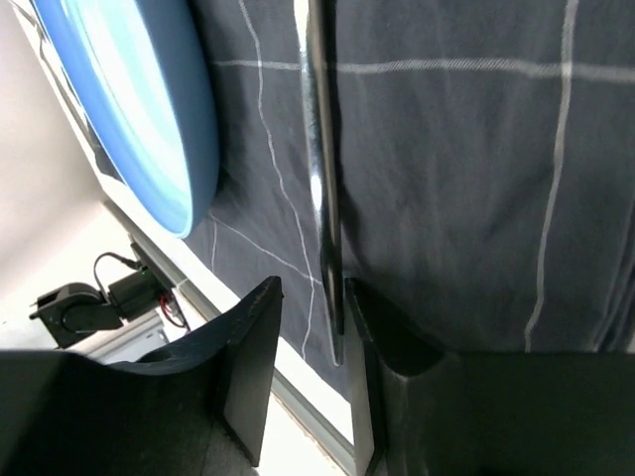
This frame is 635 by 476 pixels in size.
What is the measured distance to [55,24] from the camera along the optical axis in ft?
0.804

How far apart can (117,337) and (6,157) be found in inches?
14.58

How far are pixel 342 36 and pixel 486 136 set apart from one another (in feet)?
0.129

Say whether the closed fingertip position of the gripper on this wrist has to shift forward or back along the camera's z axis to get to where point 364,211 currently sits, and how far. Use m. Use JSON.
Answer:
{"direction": "back", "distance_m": 0.035}

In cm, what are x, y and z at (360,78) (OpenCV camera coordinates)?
(0.8, -3.6, 8.9)

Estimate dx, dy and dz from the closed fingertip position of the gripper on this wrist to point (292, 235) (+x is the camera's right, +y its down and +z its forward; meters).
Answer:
(-0.008, -0.019, 0.014)

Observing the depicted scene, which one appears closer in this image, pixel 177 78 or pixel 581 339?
pixel 581 339

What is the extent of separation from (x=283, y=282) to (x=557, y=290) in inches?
5.37

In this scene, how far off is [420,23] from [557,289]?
0.056 metres

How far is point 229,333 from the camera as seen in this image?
89 mm

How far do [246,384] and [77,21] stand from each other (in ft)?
0.888

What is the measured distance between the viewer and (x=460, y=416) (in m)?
0.030

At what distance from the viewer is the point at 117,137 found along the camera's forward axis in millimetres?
273

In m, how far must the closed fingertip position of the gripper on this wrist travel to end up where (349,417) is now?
0.111

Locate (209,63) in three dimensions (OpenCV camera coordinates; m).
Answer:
(-0.044, -0.065, 0.147)

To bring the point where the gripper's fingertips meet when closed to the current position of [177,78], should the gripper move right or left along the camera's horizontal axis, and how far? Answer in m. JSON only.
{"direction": "left", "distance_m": 0.045}

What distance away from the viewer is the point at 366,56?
0.276 ft

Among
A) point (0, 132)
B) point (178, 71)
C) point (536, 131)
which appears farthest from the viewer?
point (0, 132)

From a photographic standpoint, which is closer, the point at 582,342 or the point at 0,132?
the point at 582,342

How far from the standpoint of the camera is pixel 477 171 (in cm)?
7.6

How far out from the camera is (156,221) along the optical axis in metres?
0.244

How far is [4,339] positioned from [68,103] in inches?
11.89

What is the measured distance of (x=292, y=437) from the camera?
330 millimetres

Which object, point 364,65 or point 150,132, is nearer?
point 364,65

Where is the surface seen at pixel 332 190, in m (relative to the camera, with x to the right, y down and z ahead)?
(0.002, -0.013, 0.113)

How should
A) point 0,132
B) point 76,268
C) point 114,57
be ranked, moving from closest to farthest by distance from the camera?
point 114,57 < point 0,132 < point 76,268

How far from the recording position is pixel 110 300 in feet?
1.733
